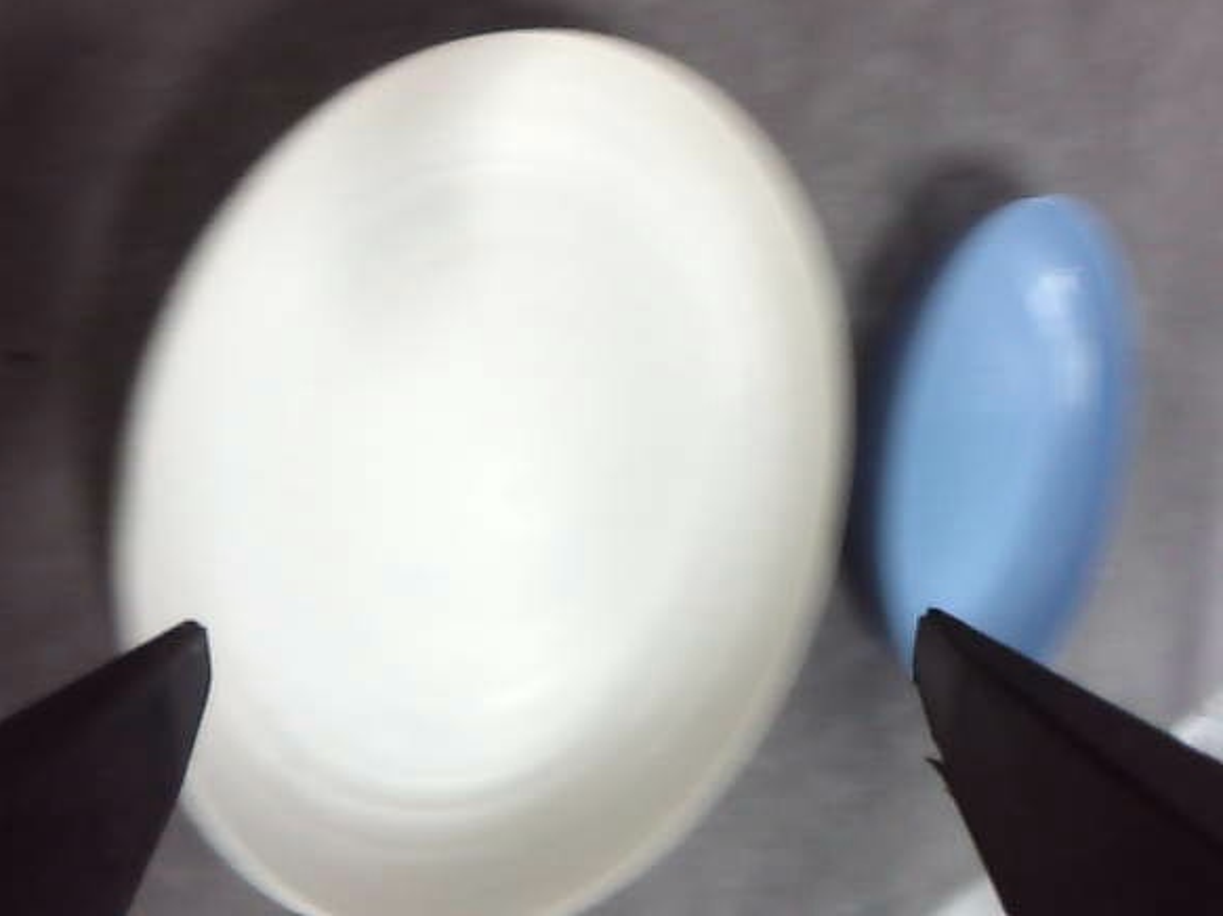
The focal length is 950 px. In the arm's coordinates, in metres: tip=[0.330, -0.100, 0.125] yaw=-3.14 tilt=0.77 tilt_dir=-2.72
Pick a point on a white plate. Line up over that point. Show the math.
White plate: pixel (482, 465)
Going straight down, the gripper lands at: (255, 532)
Offset right in the image ~ 0.057 m
Offset up in the image ~ 0.009 m
Image right, in the arm's axes = (cos(yaw), sin(yaw)) = (cos(-3.14), sin(-3.14)) = (-1.000, -0.002)
Image up, in the arm's axes = (-sin(yaw), cos(yaw)) = (0.002, -1.000)
Move = offset right * image right + offset up * image up = 0.057 * (-1.000, -0.002) + 0.009 * (0.002, -1.000) = (-0.057, -0.009) m
Goal = tip + move = (0.330, -0.100) + (-0.057, -0.009) = (0.273, -0.109) m
Distance to move = sqrt((-0.057)**2 + (-0.009)**2) = 0.058 m
Lined up before the move (within 0.02 m)? 0.058 >= 0.02, so no
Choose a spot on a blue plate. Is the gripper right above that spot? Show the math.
Blue plate: pixel (997, 465)
Going straight down, the gripper lands at: (255, 532)
Offset right in the image ~ 0.321 m
Offset up in the image ~ -0.014 m (as if seen from straight overhead; perspective puts the point's pixel above the landing spot)
Image right, in the arm's axes = (cos(yaw), sin(yaw)) = (cos(-3.14), sin(-3.14)) = (-1.000, -0.002)
Image up, in the arm's axes = (-sin(yaw), cos(yaw)) = (0.002, -1.000)
Move = offset right * image right + offset up * image up = 0.321 * (-1.000, -0.002) + (-0.014) * (0.002, -1.000) = (-0.321, 0.013) m
Goal = tip + move = (0.330, -0.100) + (-0.321, 0.013) = (0.009, -0.087) m
Distance to move = sqrt((-0.321)**2 + 0.013**2) = 0.321 m
Lined up (within 0.02 m)? 0.321 >= 0.02, so no
